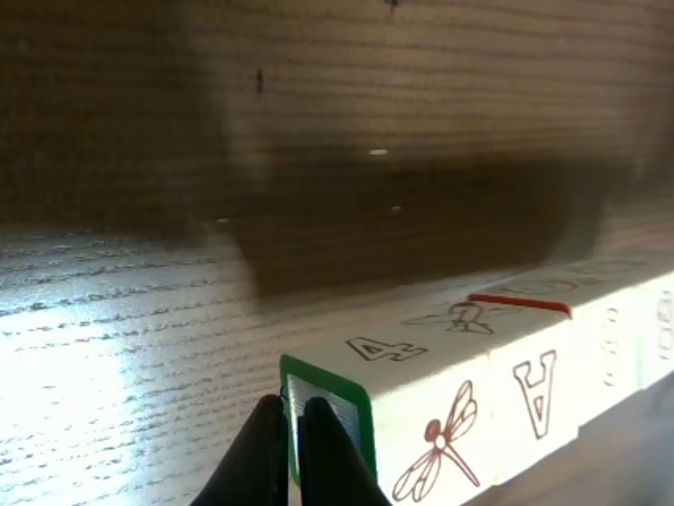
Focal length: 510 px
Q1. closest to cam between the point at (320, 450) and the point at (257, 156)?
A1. the point at (320, 450)

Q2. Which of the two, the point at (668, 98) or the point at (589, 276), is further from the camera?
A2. the point at (668, 98)

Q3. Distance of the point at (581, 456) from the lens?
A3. roughly 28.8 centimeters

